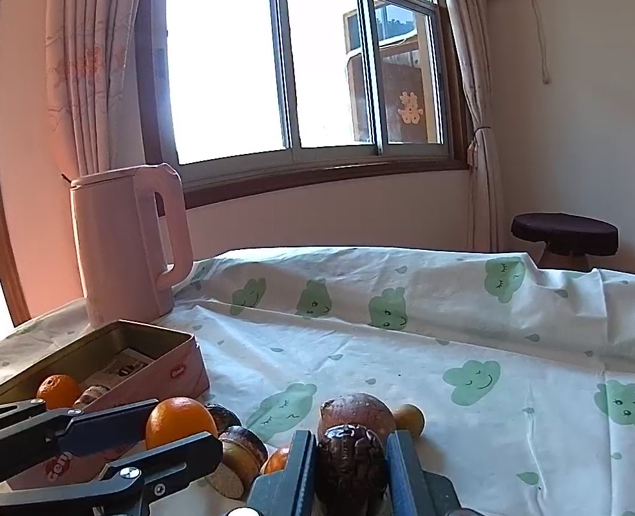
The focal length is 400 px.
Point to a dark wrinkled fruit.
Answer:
(348,476)

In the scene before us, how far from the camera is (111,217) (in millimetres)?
474

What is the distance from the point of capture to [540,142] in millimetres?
2134

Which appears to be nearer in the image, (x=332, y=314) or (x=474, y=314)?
(x=474, y=314)

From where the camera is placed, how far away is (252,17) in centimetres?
143.7

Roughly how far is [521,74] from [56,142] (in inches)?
97.21

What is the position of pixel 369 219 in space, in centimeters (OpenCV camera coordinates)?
(24.0, -18.0, 182.8)

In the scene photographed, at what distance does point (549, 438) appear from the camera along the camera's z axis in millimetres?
202

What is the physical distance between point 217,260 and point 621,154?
2315 mm

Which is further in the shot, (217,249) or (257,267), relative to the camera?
(217,249)

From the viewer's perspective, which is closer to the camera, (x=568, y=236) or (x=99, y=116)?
(x=99, y=116)

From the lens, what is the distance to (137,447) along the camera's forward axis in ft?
0.669

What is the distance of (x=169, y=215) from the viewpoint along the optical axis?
19.27 inches

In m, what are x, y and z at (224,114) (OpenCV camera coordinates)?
(-0.359, -0.563, 1.437)

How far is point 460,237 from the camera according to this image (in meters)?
2.299

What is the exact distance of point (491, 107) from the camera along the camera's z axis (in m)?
2.211

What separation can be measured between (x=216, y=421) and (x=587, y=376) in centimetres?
29.3

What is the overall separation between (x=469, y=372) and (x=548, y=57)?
2.512 m
